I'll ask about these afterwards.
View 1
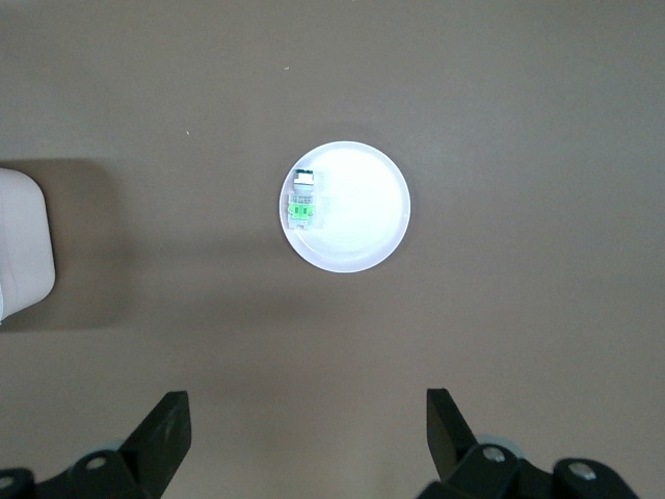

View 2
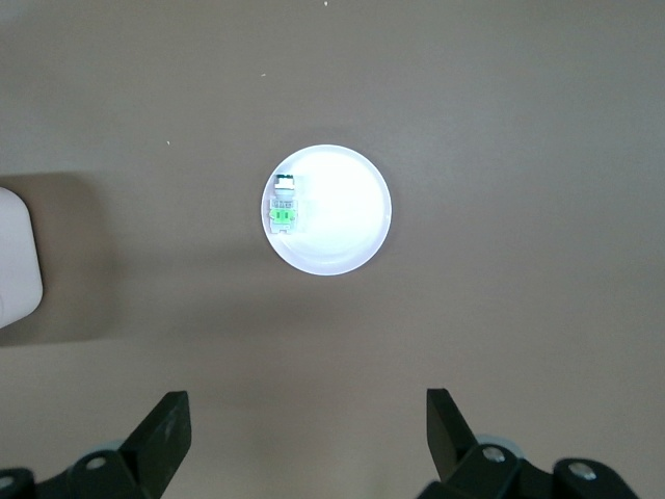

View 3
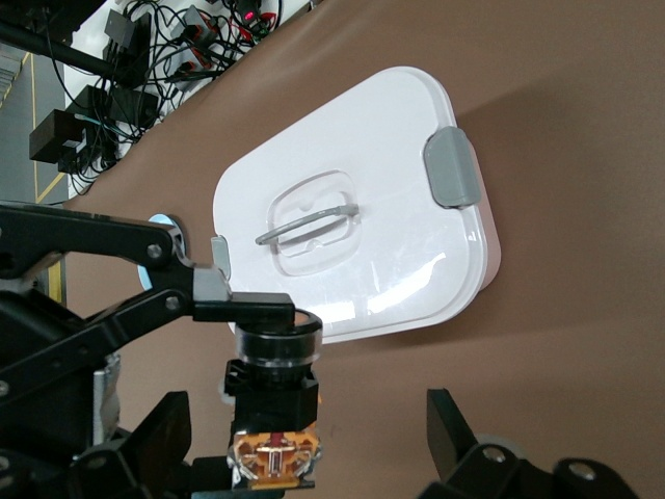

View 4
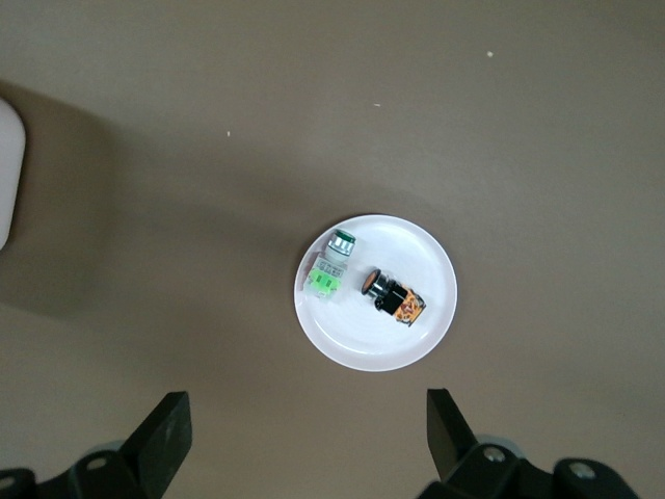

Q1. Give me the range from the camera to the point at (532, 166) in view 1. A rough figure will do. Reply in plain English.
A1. It's roughly 571 millimetres from the lens.

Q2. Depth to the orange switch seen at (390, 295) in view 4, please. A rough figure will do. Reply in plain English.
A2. The orange switch seen at (390, 295) in view 4 sits about 449 millimetres away.

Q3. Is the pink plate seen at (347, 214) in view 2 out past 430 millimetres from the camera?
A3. Yes.

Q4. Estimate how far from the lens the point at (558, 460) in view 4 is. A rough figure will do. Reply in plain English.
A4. Roughly 503 millimetres.

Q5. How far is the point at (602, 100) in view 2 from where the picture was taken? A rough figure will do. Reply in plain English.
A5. 562 millimetres.

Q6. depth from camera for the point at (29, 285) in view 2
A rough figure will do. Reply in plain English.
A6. I'd estimate 561 millimetres.

